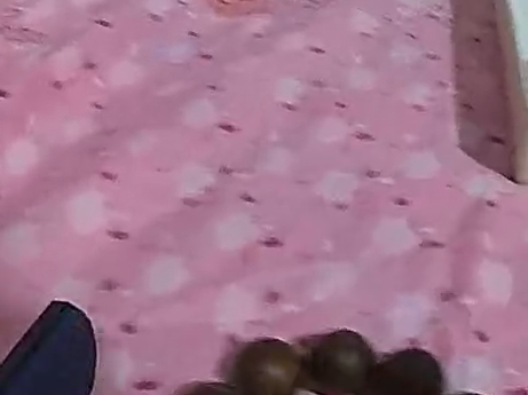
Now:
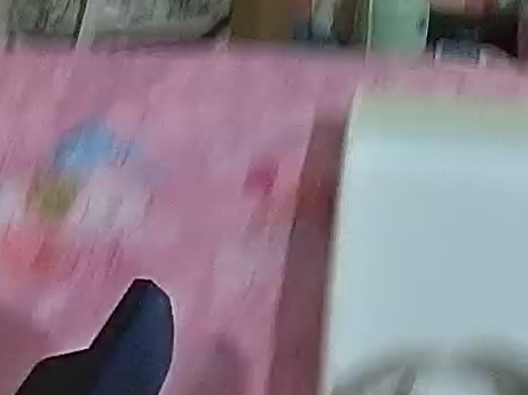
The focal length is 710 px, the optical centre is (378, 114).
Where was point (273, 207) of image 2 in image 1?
out of view
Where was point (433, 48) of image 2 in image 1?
out of view
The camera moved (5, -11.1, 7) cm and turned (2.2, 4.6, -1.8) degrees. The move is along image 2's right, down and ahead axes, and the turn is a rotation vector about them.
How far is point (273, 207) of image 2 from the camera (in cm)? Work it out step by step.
Match in image 1: out of view, so can't triangulate
Estimated depth ~ 32.7 cm
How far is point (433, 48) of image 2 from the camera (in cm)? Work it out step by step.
Match in image 1: out of view, so can't triangulate
Estimated depth ~ 107.8 cm
